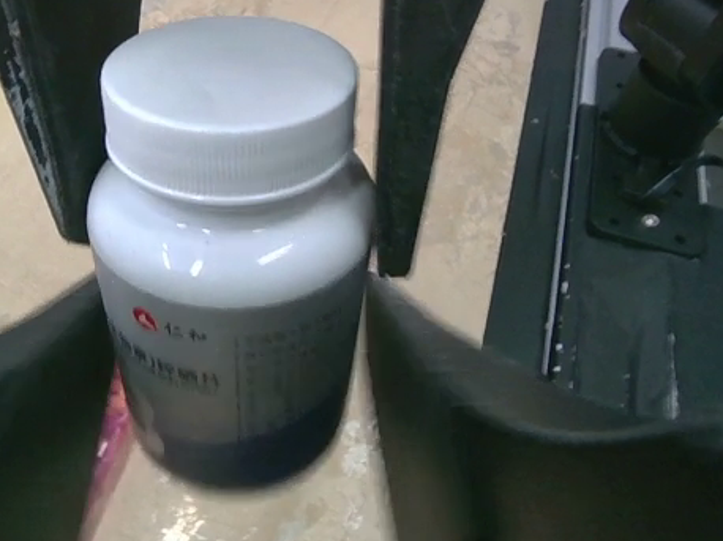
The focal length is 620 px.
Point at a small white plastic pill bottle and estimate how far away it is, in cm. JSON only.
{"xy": [231, 210], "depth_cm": 8.7}
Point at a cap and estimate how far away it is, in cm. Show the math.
Position in the image: (228, 109)
Edges: (104, 111), (354, 111)
Size in the image = 354 − 104 = 250 px
True size ≈ 3.6 cm
Depth = focal length × true size / size in the image = 620 × 3.6 / 250 = 8.9 cm
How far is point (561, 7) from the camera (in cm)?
57.4
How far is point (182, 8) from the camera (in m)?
0.56
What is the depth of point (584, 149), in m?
0.45
